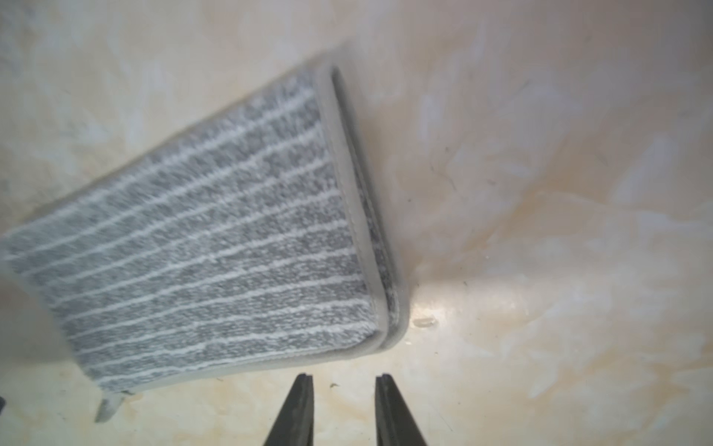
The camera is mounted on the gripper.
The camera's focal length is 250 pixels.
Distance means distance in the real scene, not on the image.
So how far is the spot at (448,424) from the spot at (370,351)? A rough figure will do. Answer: Looks like 6 cm.
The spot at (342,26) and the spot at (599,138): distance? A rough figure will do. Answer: Close to 11 cm.
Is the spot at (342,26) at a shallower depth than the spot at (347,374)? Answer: yes
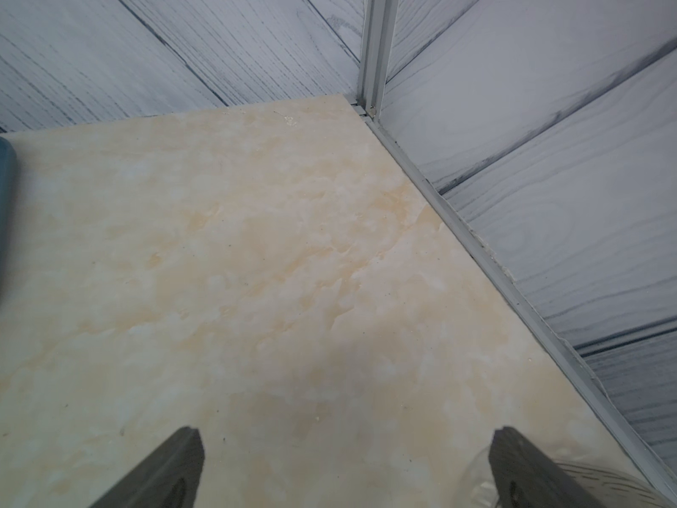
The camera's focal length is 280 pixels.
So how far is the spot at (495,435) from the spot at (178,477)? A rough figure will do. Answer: Looks like 10 cm.
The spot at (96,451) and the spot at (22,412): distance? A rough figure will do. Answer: Close to 5 cm.
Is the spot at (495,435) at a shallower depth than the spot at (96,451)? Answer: yes
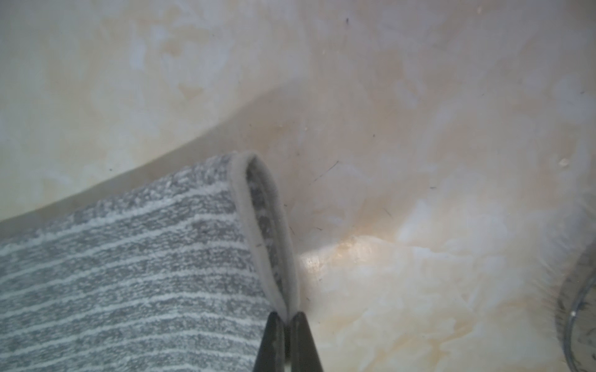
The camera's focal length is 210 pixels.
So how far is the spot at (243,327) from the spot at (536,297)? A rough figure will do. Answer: Looks like 17 cm.
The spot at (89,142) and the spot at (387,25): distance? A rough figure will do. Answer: Close to 15 cm.
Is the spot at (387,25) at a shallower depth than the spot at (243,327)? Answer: yes
